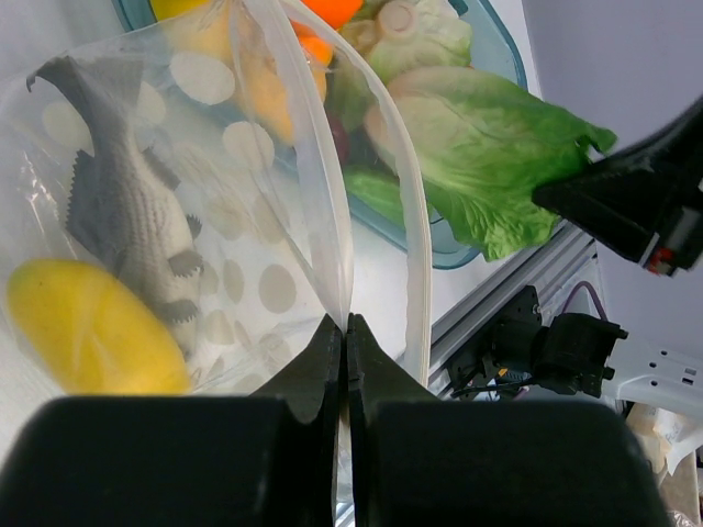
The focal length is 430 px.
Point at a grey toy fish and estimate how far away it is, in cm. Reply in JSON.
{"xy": [125, 214], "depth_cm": 24.9}
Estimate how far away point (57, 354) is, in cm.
21.9
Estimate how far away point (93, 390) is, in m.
0.223
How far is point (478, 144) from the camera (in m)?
0.307
